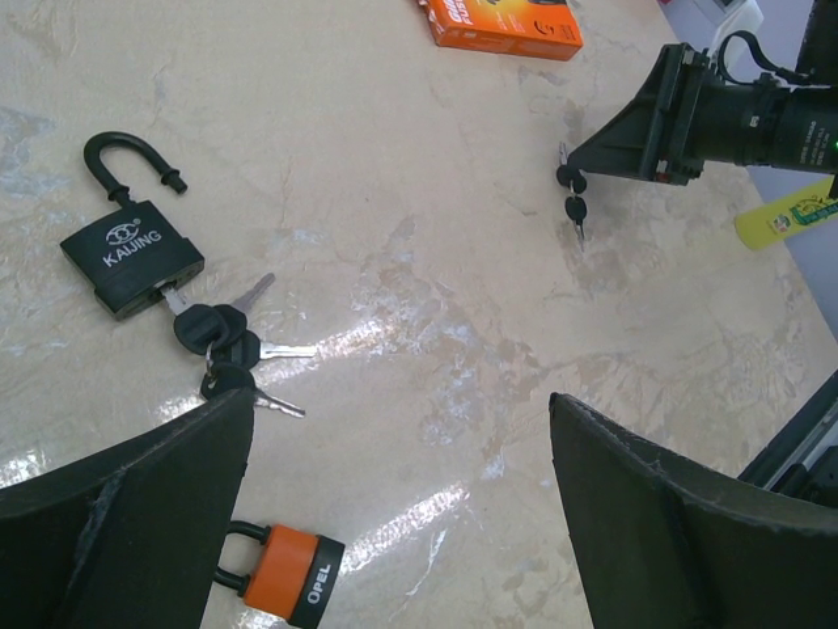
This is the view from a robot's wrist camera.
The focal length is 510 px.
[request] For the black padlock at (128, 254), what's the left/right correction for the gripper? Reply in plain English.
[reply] 0.151 meters to the left, roughly.
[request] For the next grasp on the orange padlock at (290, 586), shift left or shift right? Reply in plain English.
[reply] Left, no doubt.
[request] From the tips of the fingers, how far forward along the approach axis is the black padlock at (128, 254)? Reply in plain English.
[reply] Approx. 0.127 meters.
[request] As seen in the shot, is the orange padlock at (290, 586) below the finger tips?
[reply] Yes.
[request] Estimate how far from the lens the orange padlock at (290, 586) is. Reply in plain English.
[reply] It's 0.267 meters away.
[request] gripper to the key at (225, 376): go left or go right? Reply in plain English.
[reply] Left, no doubt.
